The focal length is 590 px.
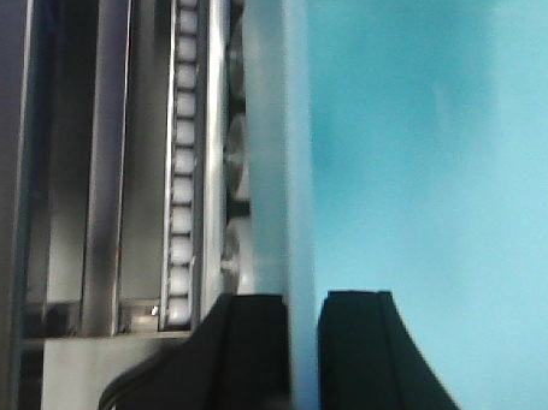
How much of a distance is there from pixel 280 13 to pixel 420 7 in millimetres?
117

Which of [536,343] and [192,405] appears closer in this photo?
[192,405]

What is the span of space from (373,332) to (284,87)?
51mm

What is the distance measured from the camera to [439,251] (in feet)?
0.69

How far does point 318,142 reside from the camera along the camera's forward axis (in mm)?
224

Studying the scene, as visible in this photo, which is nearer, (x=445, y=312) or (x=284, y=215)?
(x=284, y=215)

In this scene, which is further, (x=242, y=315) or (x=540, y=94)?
(x=540, y=94)

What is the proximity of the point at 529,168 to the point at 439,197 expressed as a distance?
36mm

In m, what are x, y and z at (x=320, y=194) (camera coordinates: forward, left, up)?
(0.226, -0.018, 0.004)

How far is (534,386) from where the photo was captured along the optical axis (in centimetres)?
21.3

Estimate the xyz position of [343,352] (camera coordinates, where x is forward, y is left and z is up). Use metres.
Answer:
(0.089, -0.010, -0.022)

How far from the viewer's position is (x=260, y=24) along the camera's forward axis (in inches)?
6.44

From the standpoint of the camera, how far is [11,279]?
0.760 ft

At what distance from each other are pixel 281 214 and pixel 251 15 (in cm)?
10.3

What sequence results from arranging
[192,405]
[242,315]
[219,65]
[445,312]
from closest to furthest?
[192,405]
[242,315]
[445,312]
[219,65]

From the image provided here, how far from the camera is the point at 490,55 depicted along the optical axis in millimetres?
222

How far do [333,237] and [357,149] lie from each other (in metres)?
0.03

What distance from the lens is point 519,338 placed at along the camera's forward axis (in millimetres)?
214

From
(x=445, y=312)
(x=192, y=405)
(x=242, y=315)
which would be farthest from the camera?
(x=445, y=312)

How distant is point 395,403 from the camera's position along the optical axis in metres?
0.08

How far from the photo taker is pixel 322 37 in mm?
226

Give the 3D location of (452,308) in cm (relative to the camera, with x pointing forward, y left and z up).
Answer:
(21.0, -6.3, -3.6)

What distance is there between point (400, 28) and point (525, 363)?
131 mm
